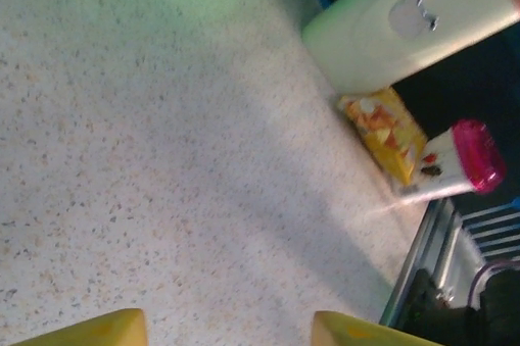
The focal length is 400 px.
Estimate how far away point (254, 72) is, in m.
0.41
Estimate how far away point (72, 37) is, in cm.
27.2
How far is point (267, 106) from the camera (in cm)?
39.8
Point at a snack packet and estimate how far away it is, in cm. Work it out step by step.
Position in the image: (389, 131)
Edges: (365, 96), (415, 167)
Apparent size = sqrt((415 - 365)^2 + (167 - 96)^2) = 87 px
Actual size ≈ 10.6 cm
Distance from the camera = focal length * actual size / apparent size = 400 * 10.6 / 87 = 48.7 cm
